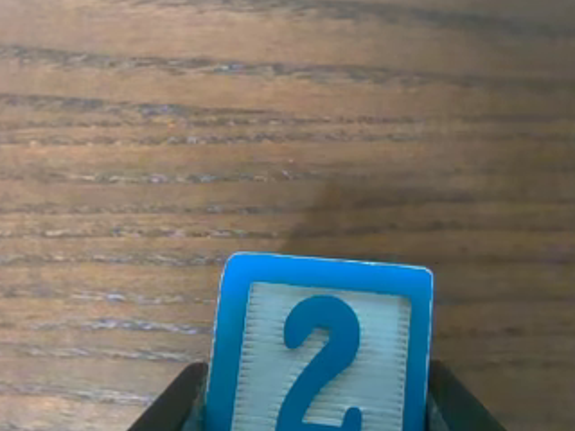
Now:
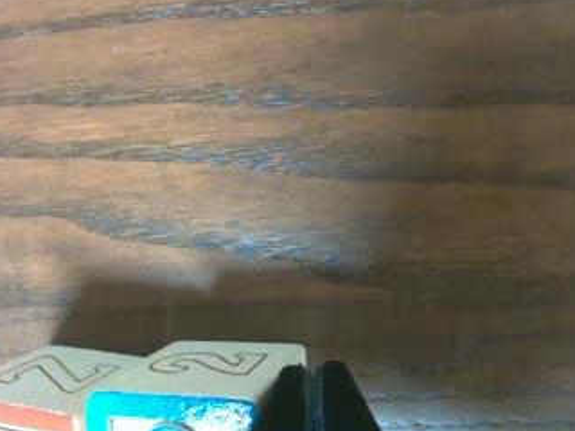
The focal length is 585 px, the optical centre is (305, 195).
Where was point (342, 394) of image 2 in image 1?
on the gripper
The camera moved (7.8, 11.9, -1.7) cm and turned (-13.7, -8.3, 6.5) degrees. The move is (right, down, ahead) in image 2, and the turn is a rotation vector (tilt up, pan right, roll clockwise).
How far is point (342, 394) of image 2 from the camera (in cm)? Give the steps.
Same point in image 1: it moves with the camera, so can't triangulate
Depth by eye ≈ 8.0 cm
